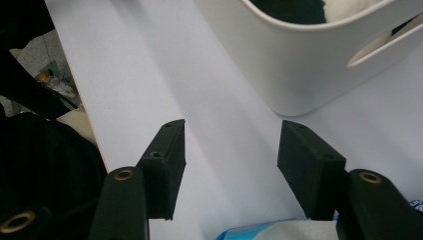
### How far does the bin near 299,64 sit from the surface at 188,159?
16.0 cm

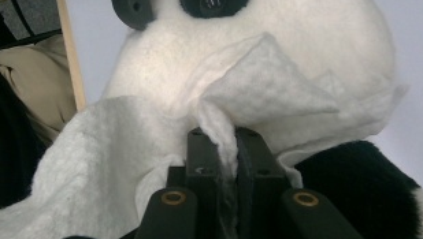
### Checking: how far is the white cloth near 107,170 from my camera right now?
9.5 cm

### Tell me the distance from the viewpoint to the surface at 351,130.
11.0 cm

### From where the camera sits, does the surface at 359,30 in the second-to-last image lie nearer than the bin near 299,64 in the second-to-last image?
Yes

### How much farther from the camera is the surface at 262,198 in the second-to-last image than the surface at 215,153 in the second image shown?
12.5 cm

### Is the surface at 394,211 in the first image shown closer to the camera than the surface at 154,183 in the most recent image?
Yes

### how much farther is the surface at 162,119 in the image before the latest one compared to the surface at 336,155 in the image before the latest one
19.9 cm

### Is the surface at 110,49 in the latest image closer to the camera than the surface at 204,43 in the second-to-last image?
Yes

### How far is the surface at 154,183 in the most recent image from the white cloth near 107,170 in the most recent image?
1.7 cm

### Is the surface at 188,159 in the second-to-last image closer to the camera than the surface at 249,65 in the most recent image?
No

